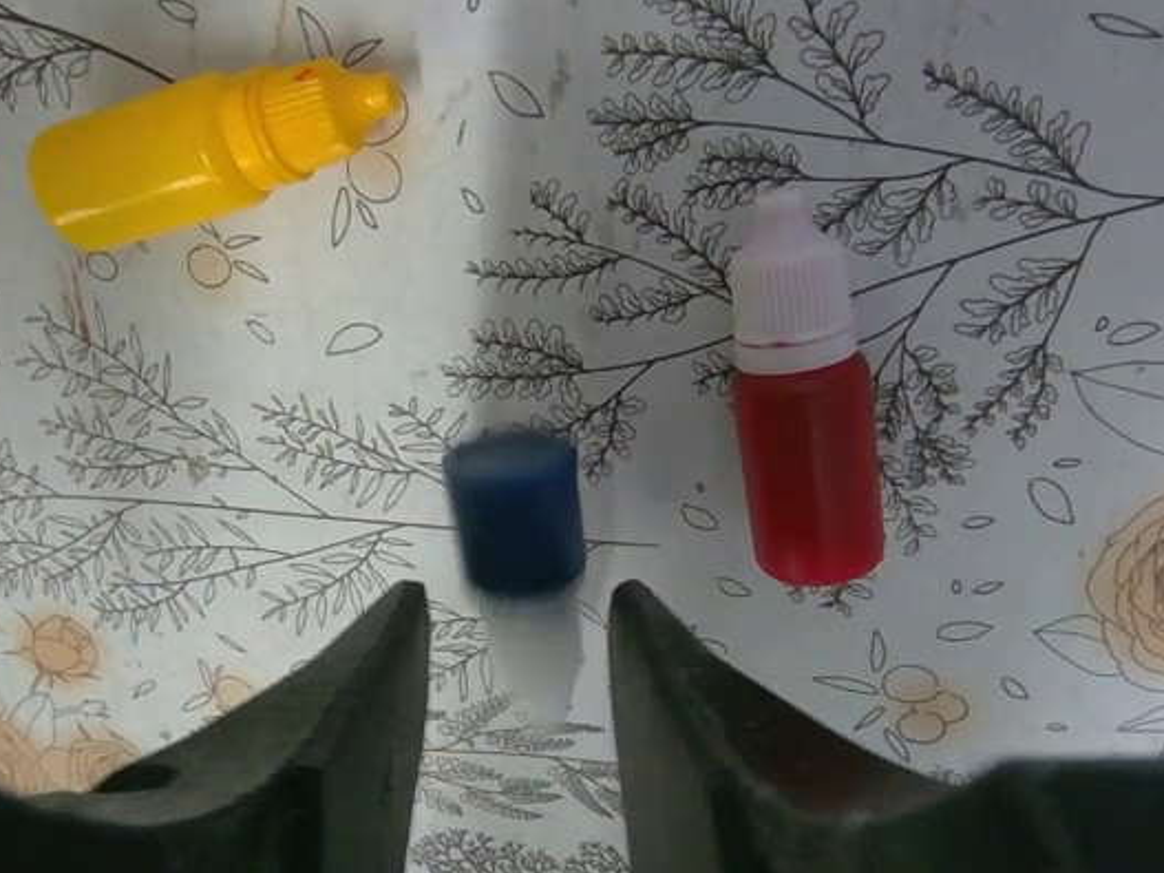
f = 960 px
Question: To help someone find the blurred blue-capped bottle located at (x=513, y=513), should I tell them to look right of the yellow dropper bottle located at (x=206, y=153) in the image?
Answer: Yes

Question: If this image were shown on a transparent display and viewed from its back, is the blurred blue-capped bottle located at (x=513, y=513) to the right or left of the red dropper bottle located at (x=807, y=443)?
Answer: Right

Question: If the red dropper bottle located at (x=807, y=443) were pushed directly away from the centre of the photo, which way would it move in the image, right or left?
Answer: Right

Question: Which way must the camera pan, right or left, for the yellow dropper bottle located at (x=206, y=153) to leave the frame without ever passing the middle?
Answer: Right

